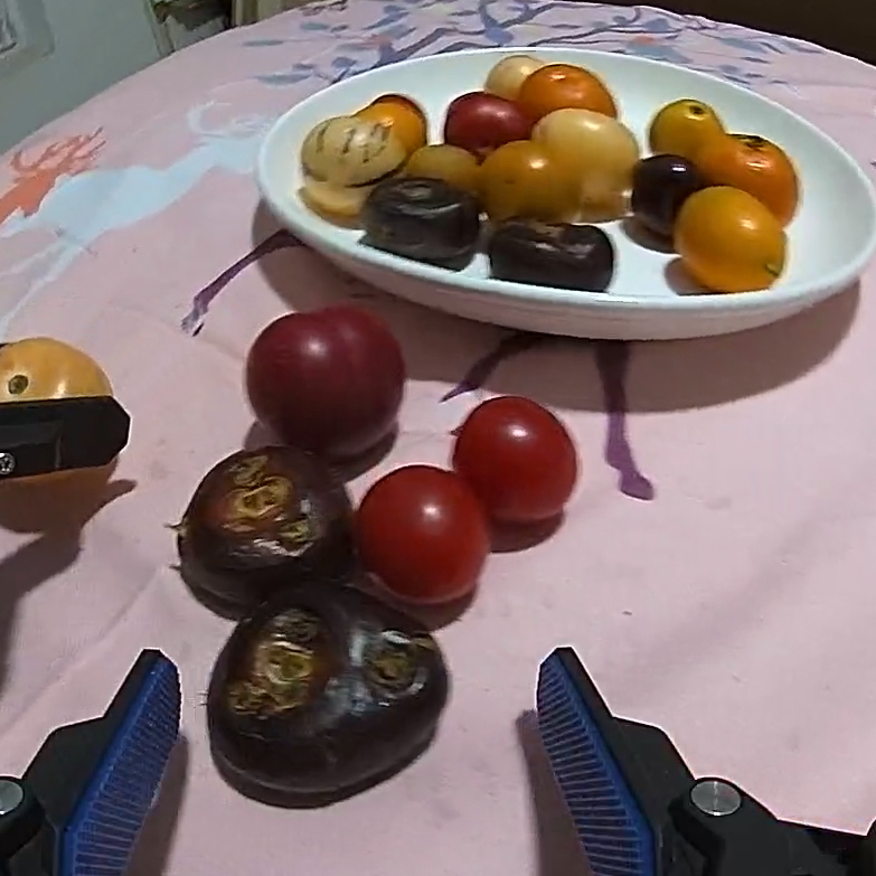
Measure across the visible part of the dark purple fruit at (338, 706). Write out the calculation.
Physical span ≈ 4.3 cm
Edges: (218, 658), (428, 742)
Span in the image = √((428 - 218)² + (742 - 658)²) = 226 px
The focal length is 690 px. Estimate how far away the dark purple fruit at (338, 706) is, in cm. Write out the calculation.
Depth = focal length · physical span / span in the image = 690 · 4.3 / 226 = 13.1 cm
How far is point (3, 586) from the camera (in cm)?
17.0
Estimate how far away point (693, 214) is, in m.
0.192
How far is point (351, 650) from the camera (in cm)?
12.5
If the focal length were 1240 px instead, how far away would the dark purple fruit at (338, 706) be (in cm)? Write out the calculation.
Depth = focal length · physical span / span in the image = 1240 · 4.3 / 226 = 23.6 cm
